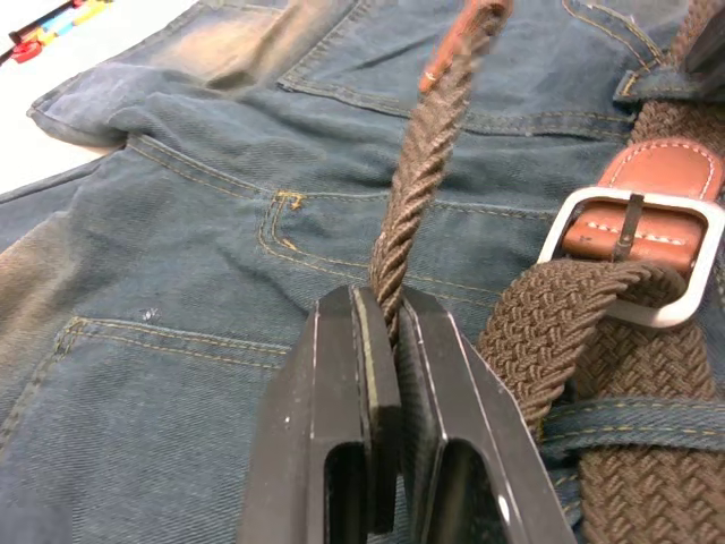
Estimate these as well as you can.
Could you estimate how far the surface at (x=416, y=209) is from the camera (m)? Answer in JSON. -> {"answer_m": 0.083}
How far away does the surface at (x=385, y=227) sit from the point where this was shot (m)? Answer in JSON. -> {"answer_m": 0.087}
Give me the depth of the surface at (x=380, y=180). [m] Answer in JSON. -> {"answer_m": 0.217}
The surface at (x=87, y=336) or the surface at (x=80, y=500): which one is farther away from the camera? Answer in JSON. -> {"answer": "surface at (x=87, y=336)"}
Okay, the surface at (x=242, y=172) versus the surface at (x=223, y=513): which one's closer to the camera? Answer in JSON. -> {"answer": "surface at (x=223, y=513)"}
